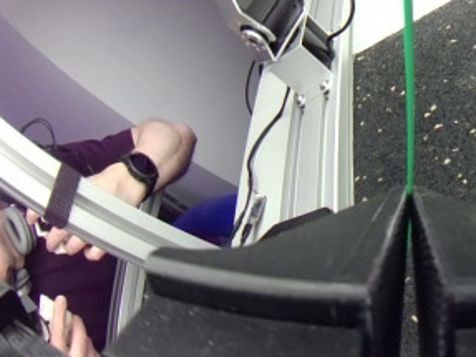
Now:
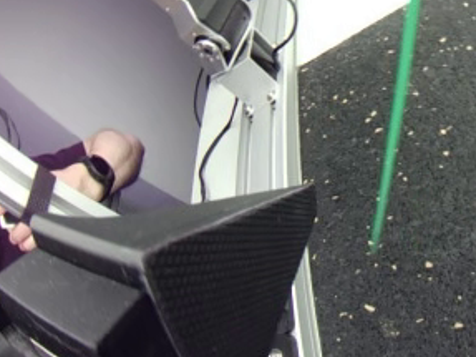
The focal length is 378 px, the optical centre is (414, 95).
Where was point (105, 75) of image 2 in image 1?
[159, 59]
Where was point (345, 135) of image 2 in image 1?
[402, 130]
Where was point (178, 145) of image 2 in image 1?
[230, 129]
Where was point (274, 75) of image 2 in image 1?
[328, 64]
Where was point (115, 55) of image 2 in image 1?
[169, 39]
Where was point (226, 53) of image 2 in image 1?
[272, 44]
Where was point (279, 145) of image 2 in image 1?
[331, 137]
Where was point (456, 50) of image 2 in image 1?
out of view
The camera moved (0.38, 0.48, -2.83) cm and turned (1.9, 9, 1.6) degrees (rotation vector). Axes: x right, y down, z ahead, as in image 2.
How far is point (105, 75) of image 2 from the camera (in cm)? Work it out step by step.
Same point in image 1: (159, 59)
Lens distortion: too large to triangulate
Depth ≈ 118.5 cm
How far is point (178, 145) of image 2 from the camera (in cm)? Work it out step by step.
Same point in image 1: (230, 129)
Lens distortion: too large to triangulate
Depth ≈ 144.4 cm
